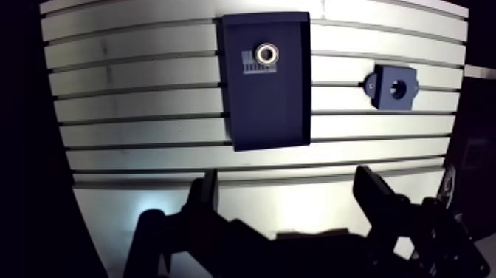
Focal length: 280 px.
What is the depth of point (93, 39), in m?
0.390
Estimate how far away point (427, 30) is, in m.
0.400
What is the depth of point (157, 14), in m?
0.383
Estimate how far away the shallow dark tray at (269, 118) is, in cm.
43.6
